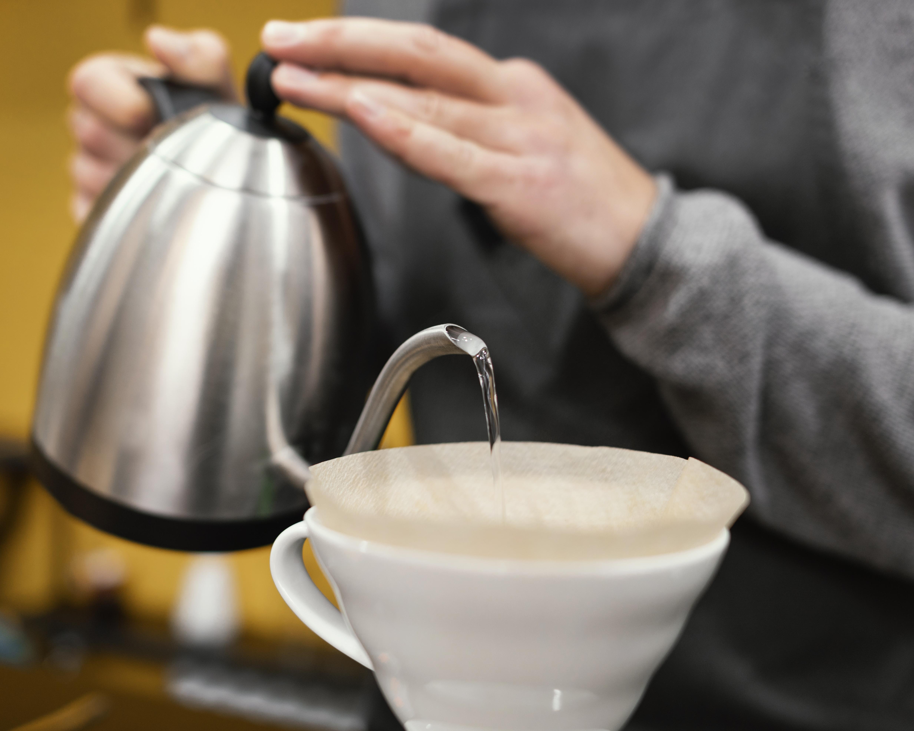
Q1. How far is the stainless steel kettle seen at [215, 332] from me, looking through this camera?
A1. approx. 40.0 centimeters

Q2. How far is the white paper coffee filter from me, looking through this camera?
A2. approx. 26.7 centimeters

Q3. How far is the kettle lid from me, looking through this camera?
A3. approx. 42.4 centimeters

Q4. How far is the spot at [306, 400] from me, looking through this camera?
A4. approx. 40.9 centimeters

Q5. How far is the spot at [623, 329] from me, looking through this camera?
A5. approx. 53.5 centimeters

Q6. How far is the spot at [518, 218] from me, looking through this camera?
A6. approx. 53.7 centimeters

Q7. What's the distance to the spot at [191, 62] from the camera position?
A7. approx. 55.8 centimeters

